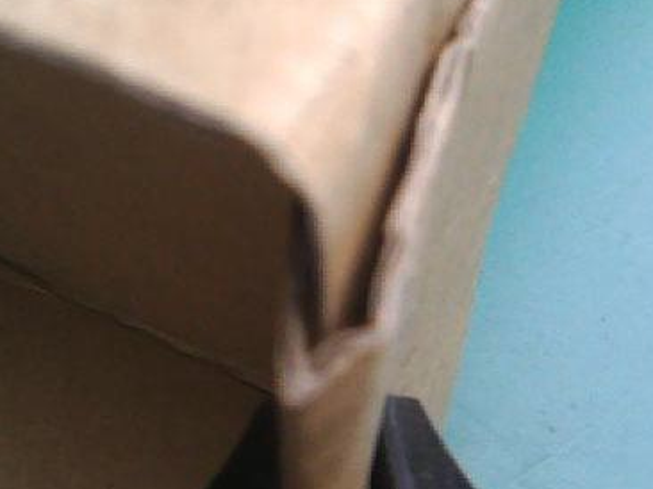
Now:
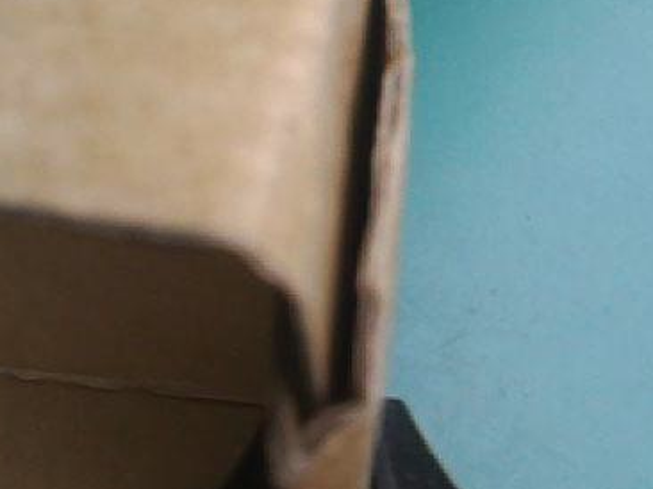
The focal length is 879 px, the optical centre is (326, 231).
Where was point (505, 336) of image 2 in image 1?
[592, 460]
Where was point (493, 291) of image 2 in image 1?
[574, 408]
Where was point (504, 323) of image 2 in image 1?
[589, 445]
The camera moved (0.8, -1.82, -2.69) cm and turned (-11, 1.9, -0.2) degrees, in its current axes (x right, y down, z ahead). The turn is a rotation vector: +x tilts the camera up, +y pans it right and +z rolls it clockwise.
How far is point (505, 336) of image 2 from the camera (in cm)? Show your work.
In image 1: (592, 460)
Lens distortion: small
Without the rotation = (592, 460) rotated by (11, -1.9, 0.2) degrees = (552, 286)
Parallax in y = 286 − 336 = -50 px
Pixels from centre = 286 − 231 = 55 px
Depth = (focal length × move down − pixels from centre × move ahead) / parallax = (879 × (-1.82) − 55 × (-2.69)) / (-50) = (-1599.78 − (-147.95)) / (-50) = -1451.83 / (-50) = 29.0 cm
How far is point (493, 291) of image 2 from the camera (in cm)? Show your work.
In image 1: (574, 408)
Lens distortion: small
Without the rotation = (574, 408) rotated by (11, -1.9, 0.2) degrees = (538, 237)
Parallax in y = 237 − 291 = -54 px
Pixels from centre = 237 − 231 = 6 px
Depth = (focal length × move down − pixels from centre × move ahead) / parallax = (879 × (-1.82) − 6 × (-2.69)) / (-54) = (-1599.78 − (-16.14)) / (-54) = -1583.64 / (-54) = 29.3 cm
